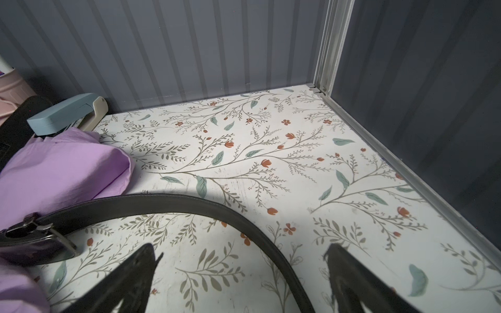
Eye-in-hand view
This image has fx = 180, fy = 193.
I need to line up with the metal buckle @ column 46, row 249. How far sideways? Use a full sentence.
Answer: To be in line with the metal buckle @ column 46, row 249, the fingertips should slide 199 millimeters to the left.
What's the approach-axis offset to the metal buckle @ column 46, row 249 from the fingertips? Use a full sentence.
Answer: Looking down the gripper's axis, the fingertips are behind the metal buckle @ column 46, row 249 by 53 millimeters.
